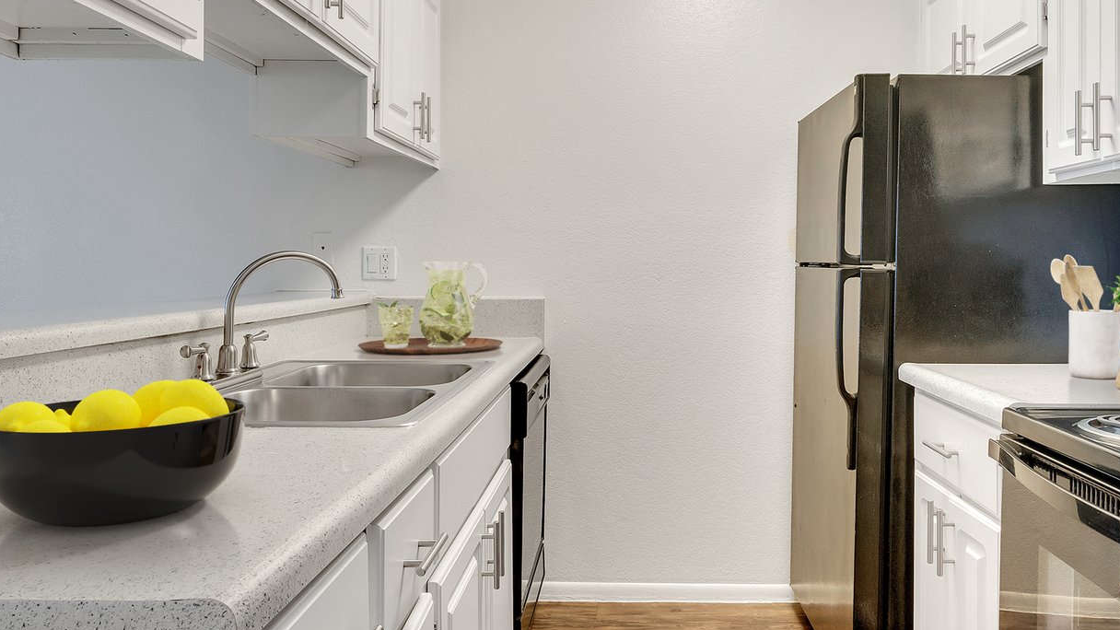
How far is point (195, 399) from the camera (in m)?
0.929
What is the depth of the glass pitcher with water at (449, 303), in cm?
269.3
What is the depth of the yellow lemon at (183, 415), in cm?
87.8
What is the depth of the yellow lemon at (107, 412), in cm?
85.2
